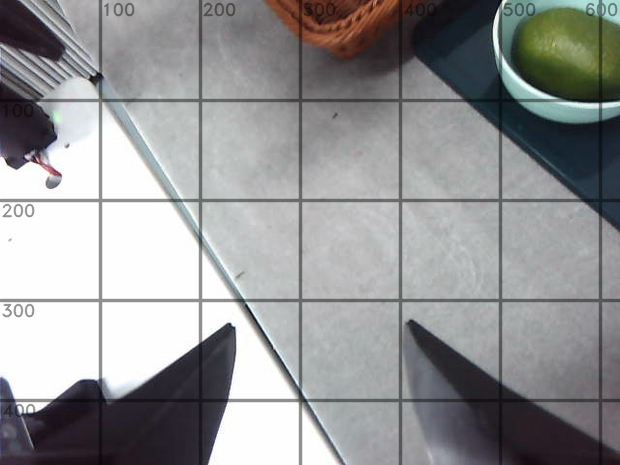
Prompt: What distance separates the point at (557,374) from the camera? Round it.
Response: 0.28 metres

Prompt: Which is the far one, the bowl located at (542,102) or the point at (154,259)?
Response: the point at (154,259)

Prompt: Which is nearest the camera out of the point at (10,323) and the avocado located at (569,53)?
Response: the avocado located at (569,53)

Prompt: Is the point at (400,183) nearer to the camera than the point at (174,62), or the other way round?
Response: the point at (400,183)

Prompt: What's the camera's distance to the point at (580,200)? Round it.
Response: 0.31 metres

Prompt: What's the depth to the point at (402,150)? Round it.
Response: 0.35 metres

